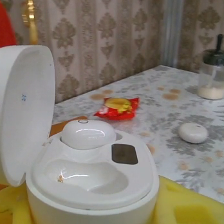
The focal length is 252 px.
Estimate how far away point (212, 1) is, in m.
0.735
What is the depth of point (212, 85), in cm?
59.1
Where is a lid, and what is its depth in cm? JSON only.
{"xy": [11, 113], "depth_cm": 7.9}
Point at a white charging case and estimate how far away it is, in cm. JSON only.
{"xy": [95, 200], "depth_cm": 5.9}
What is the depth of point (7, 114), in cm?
7.6
